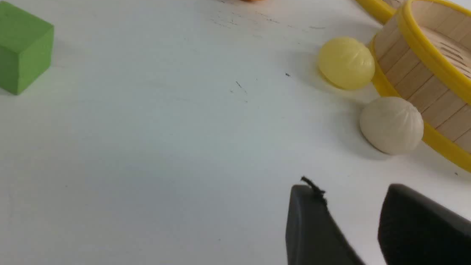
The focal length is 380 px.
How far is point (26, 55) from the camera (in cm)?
21.8
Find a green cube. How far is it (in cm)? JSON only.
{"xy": [7, 46], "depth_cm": 21.0}
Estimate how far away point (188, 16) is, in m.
0.355
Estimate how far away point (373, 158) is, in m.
0.316
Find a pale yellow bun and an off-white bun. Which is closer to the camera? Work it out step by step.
Pale yellow bun: at (346, 63), depth ≈ 34.9 cm
Off-white bun: at (391, 125), depth ≈ 31.2 cm
Comparison: 31.2 < 34.9
Answer: off-white bun
